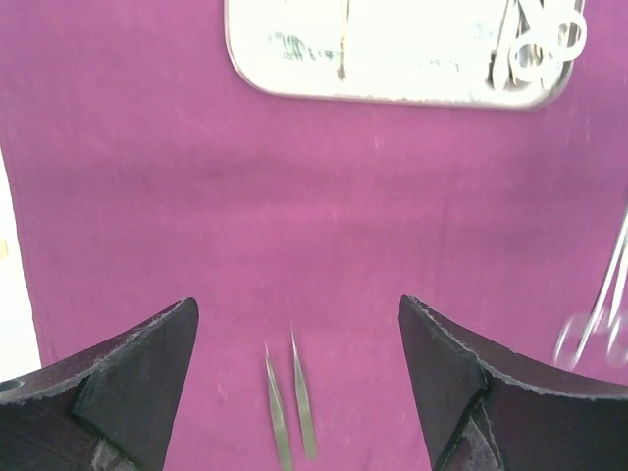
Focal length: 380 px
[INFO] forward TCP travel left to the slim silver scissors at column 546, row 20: 21.5 cm
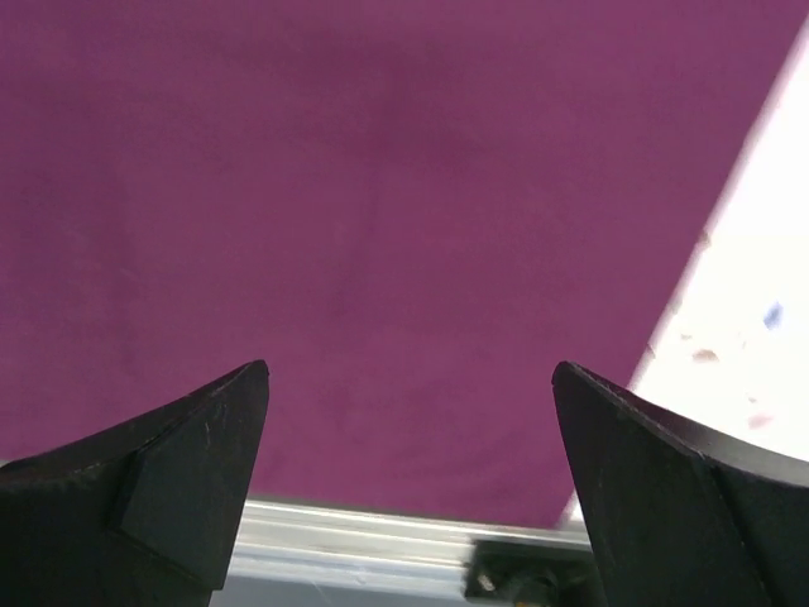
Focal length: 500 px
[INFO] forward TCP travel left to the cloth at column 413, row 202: 12.4 cm
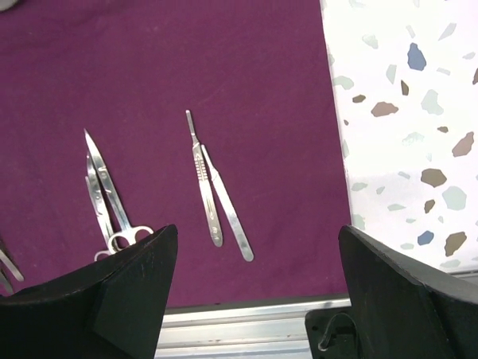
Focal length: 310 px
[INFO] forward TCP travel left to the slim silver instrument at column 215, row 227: 9.5 cm
